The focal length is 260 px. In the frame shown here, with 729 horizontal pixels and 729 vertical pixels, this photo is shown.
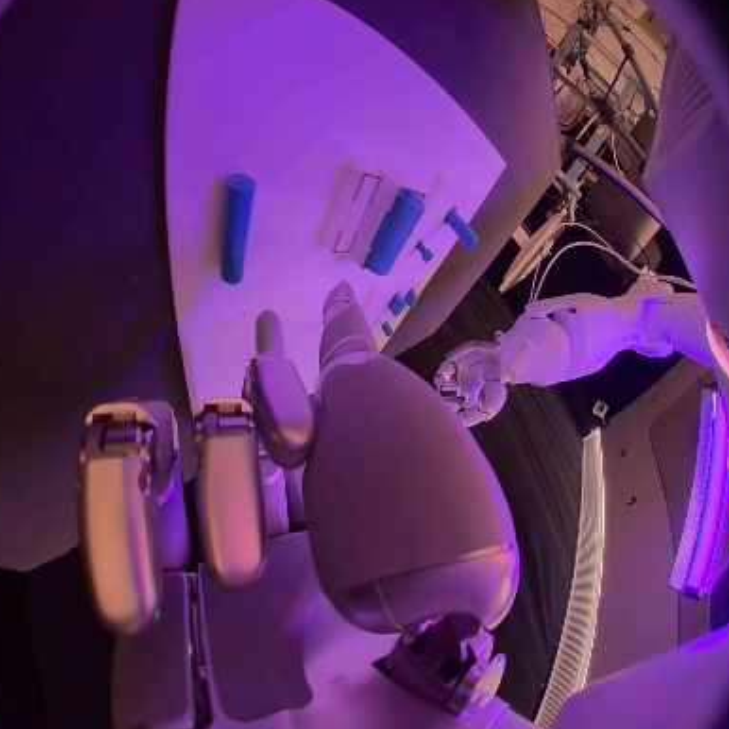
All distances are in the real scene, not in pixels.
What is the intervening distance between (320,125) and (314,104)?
0.011 meters

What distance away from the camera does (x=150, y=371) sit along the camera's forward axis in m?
0.146

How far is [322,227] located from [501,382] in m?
0.369

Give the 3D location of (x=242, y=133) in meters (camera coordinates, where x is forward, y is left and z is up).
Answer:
(0.092, 0.053, 0.088)

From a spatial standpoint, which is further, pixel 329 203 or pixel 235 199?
pixel 329 203

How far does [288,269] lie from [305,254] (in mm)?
16

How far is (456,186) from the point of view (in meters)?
0.251

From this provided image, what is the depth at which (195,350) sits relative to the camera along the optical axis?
16.7cm

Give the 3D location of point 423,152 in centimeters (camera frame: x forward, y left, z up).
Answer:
(18.2, -5.2, 13.9)

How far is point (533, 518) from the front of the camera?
1.306 metres

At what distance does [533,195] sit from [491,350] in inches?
14.45

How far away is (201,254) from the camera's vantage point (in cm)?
12.0

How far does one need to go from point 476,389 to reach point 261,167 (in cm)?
41.8

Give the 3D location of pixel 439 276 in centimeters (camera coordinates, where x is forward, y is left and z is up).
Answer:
(45.9, -14.0, 13.0)

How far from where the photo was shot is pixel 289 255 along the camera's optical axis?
172 millimetres

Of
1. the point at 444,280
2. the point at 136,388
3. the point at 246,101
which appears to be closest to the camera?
the point at 246,101

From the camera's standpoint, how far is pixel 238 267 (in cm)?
12.8

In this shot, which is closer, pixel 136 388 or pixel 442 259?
pixel 136 388

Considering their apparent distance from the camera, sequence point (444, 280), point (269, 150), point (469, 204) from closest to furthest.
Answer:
point (269, 150) → point (469, 204) → point (444, 280)

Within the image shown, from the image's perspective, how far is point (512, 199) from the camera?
418 millimetres

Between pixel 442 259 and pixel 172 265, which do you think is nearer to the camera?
pixel 172 265

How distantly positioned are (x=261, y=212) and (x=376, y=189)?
8.0 centimetres

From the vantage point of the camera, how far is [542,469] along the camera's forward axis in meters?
1.568
